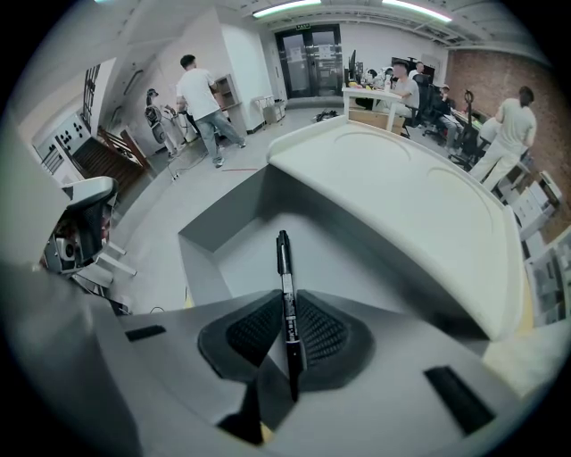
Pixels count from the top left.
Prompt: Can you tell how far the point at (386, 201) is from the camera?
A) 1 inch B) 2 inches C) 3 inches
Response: C) 3 inches

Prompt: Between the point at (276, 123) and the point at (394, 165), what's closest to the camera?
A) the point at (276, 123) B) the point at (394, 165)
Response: B) the point at (394, 165)

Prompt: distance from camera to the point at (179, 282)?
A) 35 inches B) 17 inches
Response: A) 35 inches

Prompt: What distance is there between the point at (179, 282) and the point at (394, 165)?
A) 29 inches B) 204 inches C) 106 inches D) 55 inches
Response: D) 55 inches

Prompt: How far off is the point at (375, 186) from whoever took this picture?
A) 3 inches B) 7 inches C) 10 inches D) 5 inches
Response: A) 3 inches

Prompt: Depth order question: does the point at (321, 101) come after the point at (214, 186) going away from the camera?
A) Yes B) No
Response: A) Yes

